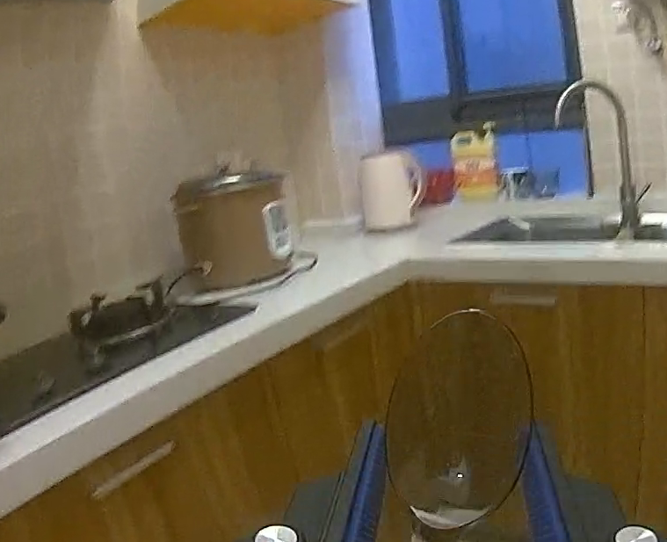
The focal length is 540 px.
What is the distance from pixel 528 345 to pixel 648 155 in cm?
71.3

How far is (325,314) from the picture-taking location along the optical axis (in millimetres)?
959

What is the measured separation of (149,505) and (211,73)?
1.19m

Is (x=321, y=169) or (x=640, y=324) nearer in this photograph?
(x=640, y=324)

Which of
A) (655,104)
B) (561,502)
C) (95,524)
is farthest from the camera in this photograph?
(655,104)

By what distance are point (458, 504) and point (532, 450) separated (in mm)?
21

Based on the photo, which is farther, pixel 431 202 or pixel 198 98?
pixel 431 202

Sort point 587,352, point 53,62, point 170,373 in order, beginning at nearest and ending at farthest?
1. point 170,373
2. point 587,352
3. point 53,62

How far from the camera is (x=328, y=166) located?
1656 mm

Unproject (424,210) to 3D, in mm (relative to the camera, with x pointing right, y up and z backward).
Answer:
(295, 201, -1766)

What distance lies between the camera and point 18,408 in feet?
2.11

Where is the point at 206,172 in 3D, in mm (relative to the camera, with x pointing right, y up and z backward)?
(-360, 273, -1474)

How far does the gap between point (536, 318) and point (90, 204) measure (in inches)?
40.91

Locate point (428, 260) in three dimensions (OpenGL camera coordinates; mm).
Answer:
(202, 23, -1149)

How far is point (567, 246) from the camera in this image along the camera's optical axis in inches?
41.07

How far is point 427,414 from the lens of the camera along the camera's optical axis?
12.3 cm

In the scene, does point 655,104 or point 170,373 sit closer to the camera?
point 170,373

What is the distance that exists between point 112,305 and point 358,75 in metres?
1.12

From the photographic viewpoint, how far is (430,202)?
5.736 feet

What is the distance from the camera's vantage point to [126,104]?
1.26 meters

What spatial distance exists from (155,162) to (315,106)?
1.781 feet

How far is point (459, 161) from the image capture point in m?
1.68

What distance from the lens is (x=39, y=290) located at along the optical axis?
3.579 feet
